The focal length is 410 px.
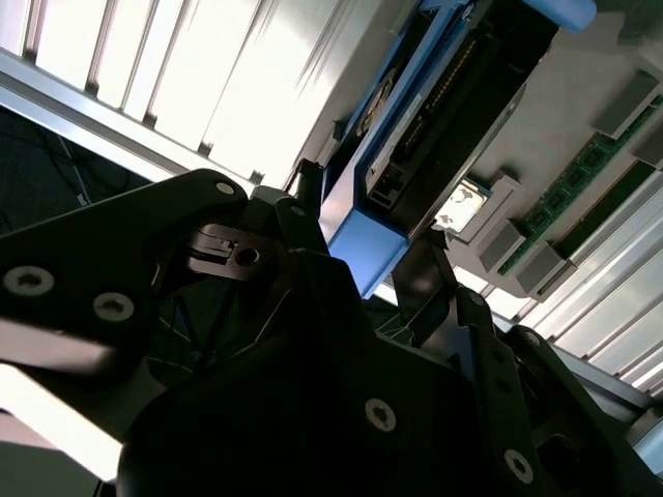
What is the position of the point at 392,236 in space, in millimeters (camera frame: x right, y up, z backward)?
(19, 3, -127)

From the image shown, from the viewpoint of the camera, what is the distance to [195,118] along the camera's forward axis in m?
0.267

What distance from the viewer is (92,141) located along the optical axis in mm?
276

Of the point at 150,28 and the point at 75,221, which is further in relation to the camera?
the point at 150,28

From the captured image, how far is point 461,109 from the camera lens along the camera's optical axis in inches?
4.45

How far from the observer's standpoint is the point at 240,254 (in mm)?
102

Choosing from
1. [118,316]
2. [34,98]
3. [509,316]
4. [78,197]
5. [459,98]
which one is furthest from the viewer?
[78,197]

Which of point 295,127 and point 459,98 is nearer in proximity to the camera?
point 459,98

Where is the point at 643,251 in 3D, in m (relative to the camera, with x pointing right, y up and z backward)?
(0.233, -0.003, -0.301)

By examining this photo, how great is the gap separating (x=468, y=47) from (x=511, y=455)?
9.6cm

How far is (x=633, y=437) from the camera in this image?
36.9 centimetres

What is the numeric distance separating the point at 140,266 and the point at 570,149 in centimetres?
27.4

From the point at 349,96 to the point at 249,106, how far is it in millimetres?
65

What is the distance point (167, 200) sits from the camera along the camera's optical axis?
91 millimetres

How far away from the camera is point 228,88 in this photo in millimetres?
257

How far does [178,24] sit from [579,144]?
0.258m

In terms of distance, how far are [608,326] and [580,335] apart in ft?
0.074

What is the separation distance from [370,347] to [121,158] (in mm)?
268

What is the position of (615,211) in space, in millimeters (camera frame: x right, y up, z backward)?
(184, 22, -262)

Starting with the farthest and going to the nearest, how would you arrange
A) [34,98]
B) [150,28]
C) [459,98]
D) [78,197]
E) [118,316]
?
[78,197] → [34,98] → [150,28] → [459,98] → [118,316]

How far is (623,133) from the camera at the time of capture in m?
0.234

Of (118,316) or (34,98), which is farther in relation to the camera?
(34,98)

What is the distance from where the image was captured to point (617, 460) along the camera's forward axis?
0.276 feet
